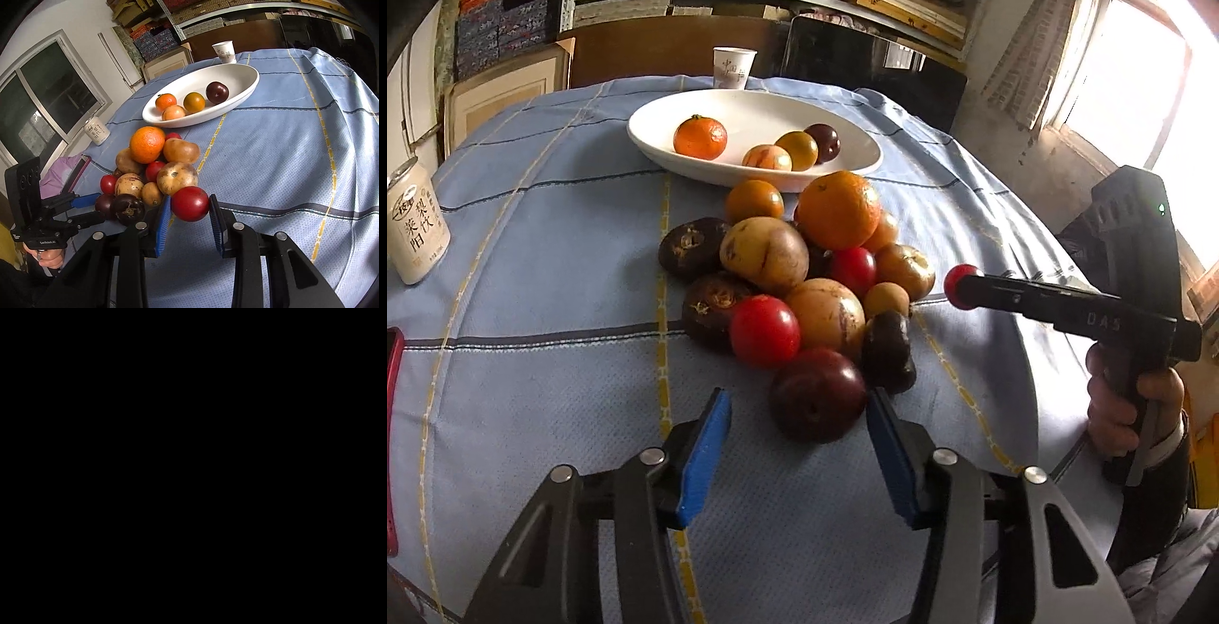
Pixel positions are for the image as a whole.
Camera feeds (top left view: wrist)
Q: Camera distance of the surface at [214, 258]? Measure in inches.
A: 4.0 inches.
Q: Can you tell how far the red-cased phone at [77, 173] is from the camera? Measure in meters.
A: 0.359 meters.
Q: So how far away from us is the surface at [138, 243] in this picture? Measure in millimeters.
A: 64 millimeters.
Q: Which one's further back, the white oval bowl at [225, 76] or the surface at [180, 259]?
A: The white oval bowl at [225, 76].
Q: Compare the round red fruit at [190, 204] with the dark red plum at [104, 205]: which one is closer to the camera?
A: The round red fruit.
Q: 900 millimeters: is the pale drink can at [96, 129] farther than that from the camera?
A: No.
